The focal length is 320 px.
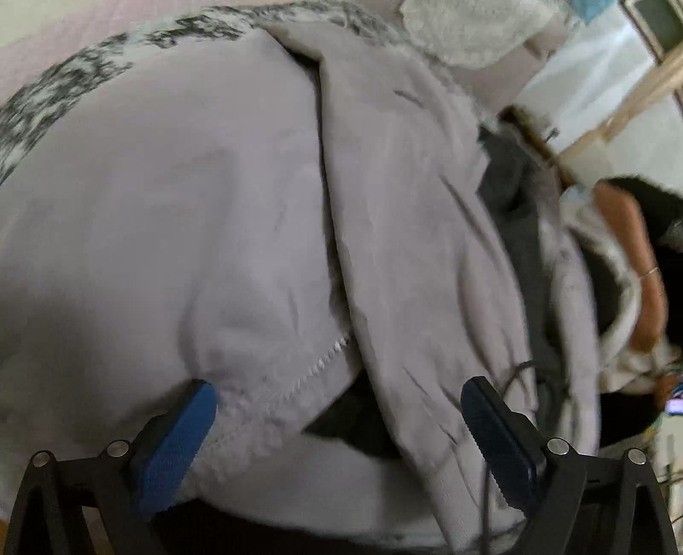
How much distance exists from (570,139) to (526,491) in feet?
7.757

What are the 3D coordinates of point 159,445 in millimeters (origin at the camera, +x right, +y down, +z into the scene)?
(-44, 40, 62)

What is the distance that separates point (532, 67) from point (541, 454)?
1464 mm

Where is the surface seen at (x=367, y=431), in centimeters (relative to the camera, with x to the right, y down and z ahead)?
(1.2, 6.4, 13.0)

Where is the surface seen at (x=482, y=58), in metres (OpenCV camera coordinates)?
(0.568, -0.899, 0.927)

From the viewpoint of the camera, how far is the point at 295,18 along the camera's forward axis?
14.06 inches

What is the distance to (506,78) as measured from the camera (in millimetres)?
966

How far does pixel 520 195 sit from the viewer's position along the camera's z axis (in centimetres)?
35.2

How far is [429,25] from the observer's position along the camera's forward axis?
883 millimetres

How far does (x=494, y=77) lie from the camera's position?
3.200 ft

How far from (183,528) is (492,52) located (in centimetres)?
145.7

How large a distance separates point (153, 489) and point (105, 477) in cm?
1.3

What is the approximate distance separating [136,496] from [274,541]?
83 mm

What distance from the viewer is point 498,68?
942 mm

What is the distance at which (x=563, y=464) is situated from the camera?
0.051 metres

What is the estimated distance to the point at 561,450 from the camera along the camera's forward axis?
5.6 centimetres

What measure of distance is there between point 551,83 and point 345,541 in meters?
2.277

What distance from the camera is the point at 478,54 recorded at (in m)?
0.917
